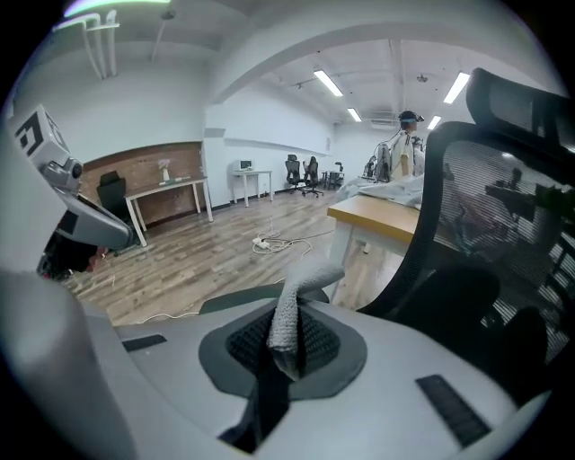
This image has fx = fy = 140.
The depth at pixel (x=314, y=143) is 4.44 meters.
Pixel (x=204, y=316) is at a depth of 0.06 meters.
From the viewpoint of this photo, the armrest seen at (x=239, y=297) is 0.23 meters away.
The camera's distance to pixel (x=232, y=143) comes out to 2.48 meters.
Of the two, pixel (x=213, y=168) and pixel (x=183, y=264), the farther is pixel (x=213, y=168).
Of pixel (x=378, y=126) and pixel (x=387, y=212), the camera is closer to pixel (x=387, y=212).
